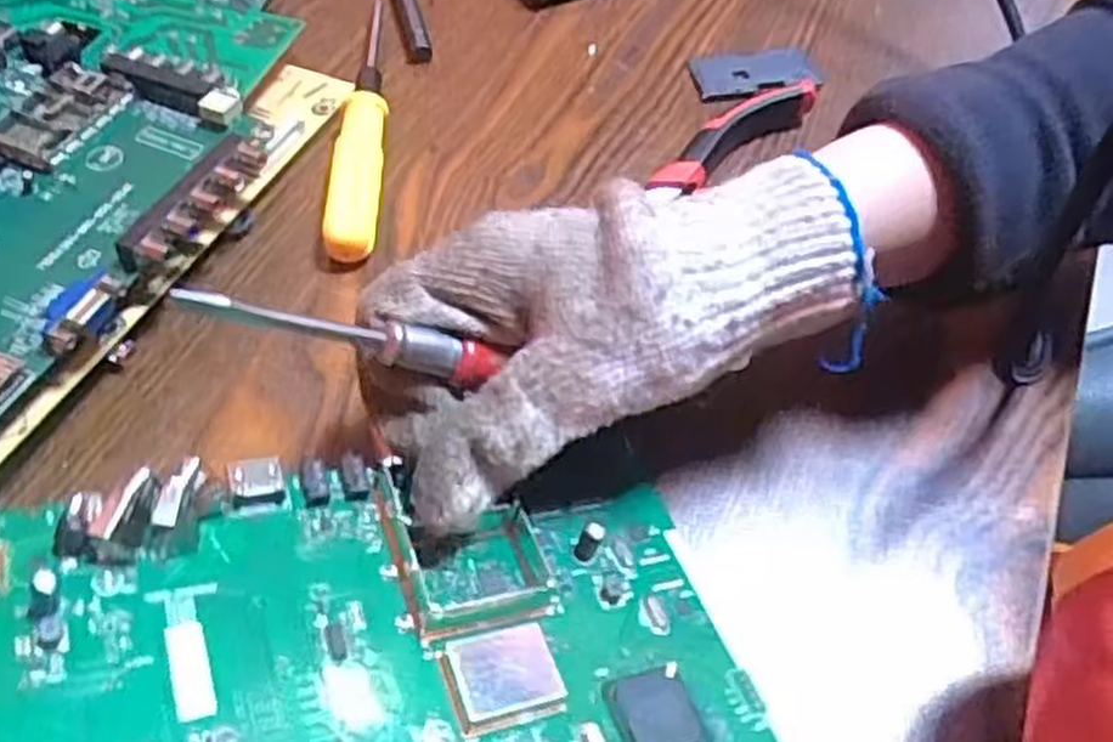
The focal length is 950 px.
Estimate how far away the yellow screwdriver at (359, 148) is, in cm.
40.4
